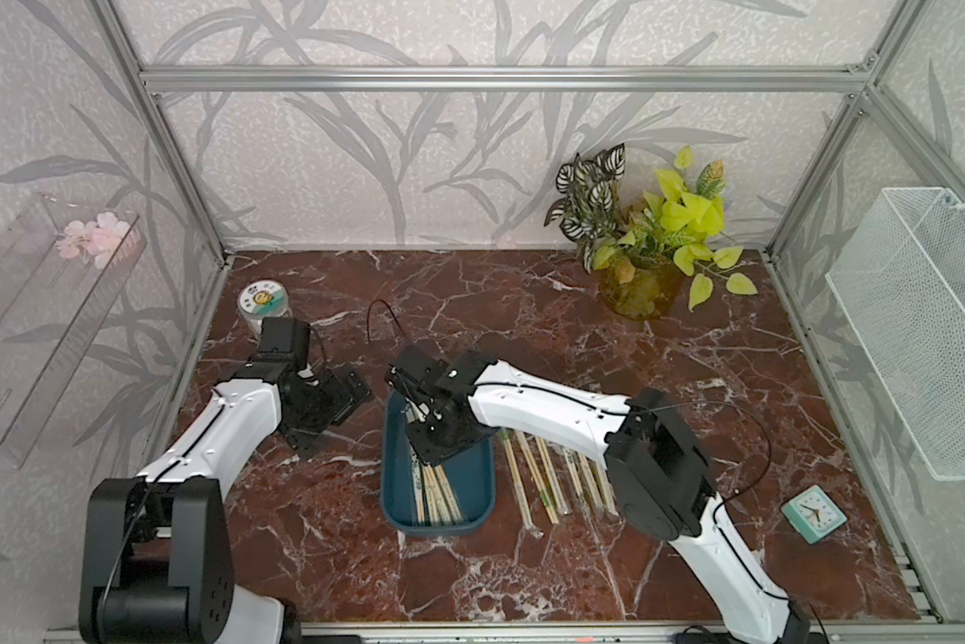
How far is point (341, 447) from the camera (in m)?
0.947
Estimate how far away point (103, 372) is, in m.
0.904
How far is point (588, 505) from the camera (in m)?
0.884
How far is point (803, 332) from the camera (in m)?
1.150
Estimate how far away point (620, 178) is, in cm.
98.6
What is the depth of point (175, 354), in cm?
111.3
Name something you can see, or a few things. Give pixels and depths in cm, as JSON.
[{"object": "pink flower decoration", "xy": [106, 237], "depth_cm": 77.2}, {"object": "potted green plant", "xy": [638, 250], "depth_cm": 98.1}, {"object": "small teal alarm clock", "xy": [811, 511], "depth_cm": 86.0}]
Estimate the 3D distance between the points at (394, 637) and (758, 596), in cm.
46.1
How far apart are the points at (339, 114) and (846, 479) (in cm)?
102.5
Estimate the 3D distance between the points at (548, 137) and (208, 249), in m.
0.734
